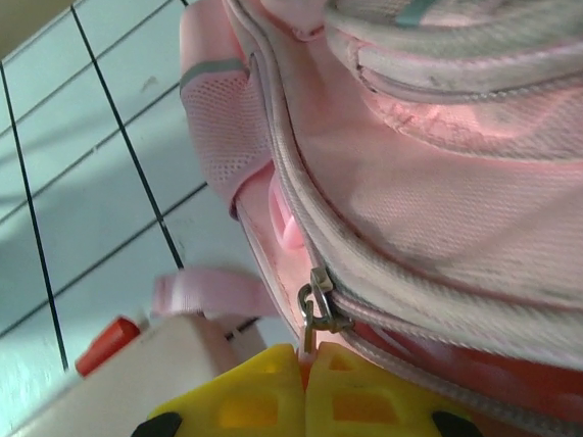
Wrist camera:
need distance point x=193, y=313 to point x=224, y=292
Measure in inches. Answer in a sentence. It's about 1.1 in.
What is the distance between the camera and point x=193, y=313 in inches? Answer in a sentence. It's roughly 8.4 in from the lens.
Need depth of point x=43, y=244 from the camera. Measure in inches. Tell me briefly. Estimated at 12.2 in.
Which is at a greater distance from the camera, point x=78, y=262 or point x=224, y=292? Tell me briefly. Point x=78, y=262.
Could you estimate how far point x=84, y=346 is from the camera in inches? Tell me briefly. 10.3 in.
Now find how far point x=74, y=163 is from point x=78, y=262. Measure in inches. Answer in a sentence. My estimate is 3.6 in.
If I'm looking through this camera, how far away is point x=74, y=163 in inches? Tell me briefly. Roughly 13.1 in from the viewpoint.
